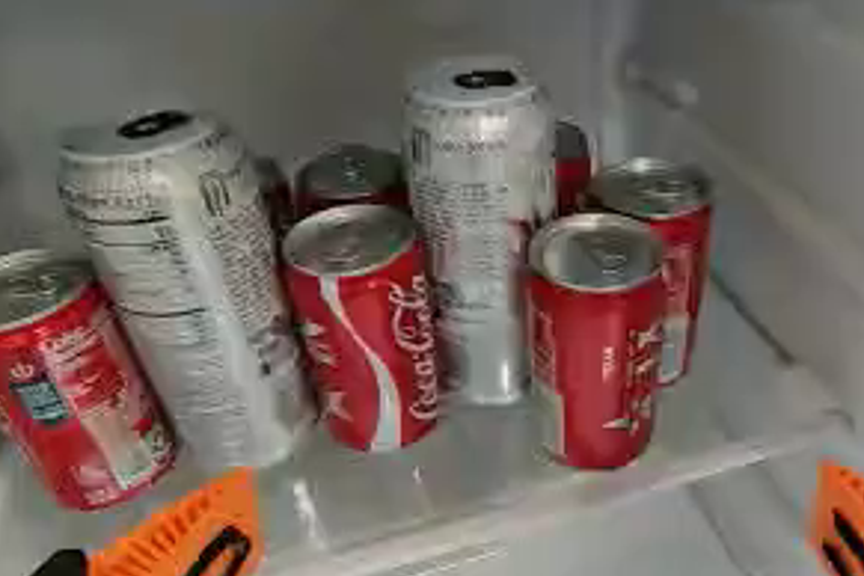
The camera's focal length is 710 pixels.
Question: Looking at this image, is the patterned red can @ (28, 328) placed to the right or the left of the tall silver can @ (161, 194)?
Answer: left

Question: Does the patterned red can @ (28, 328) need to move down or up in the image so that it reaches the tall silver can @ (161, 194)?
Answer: up

